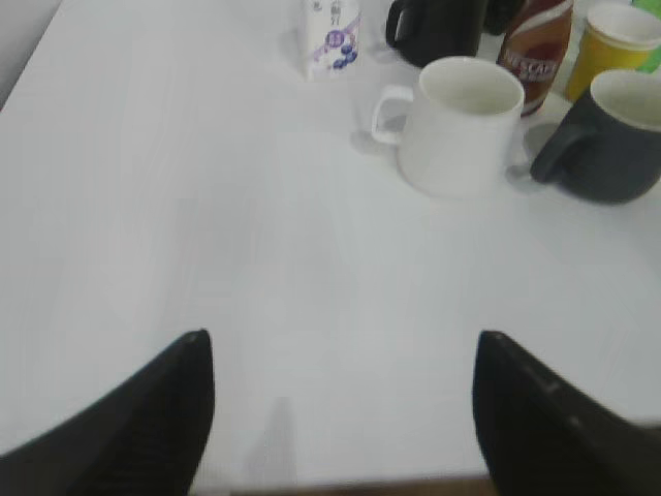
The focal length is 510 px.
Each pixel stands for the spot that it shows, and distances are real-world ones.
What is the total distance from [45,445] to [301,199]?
354 mm

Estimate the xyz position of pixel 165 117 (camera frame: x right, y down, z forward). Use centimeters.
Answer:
(-15.6, -10.7, 48.3)

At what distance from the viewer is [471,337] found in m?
0.34

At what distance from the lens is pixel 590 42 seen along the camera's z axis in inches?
19.12

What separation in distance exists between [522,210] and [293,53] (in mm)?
304

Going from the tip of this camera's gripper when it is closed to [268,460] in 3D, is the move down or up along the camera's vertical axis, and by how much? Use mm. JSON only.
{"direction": "down", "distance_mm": 94}

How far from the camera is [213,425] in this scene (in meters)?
0.30

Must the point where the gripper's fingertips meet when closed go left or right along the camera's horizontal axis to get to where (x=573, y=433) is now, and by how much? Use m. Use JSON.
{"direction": "right", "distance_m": 0.033}

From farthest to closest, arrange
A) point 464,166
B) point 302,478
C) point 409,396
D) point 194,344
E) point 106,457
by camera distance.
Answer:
point 464,166 > point 409,396 > point 302,478 > point 194,344 > point 106,457

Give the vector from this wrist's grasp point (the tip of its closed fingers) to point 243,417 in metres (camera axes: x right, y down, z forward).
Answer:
(-0.055, 0.076, 0.183)

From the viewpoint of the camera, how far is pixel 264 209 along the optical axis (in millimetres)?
413

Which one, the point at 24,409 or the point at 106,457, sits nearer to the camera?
the point at 106,457

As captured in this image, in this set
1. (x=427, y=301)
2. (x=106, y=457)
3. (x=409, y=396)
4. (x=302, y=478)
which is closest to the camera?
(x=106, y=457)

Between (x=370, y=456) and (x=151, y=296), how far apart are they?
0.18m

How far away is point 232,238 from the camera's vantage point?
0.39 m

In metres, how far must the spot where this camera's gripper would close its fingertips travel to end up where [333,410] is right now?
0.20

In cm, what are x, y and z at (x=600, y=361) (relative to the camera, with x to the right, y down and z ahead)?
(17.8, 8.6, 33.7)

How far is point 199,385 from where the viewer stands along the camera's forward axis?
0.11 meters

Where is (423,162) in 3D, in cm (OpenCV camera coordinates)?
(7.6, -5.5, 41.4)

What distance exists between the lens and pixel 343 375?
323 millimetres

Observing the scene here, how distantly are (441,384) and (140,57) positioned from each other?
0.45 m

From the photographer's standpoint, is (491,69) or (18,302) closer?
(18,302)

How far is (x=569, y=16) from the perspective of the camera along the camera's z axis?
17.51 inches

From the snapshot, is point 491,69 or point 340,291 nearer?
point 340,291

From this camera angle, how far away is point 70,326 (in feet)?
1.11

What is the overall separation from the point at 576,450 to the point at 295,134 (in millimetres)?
426

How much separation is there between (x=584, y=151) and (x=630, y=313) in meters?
0.13
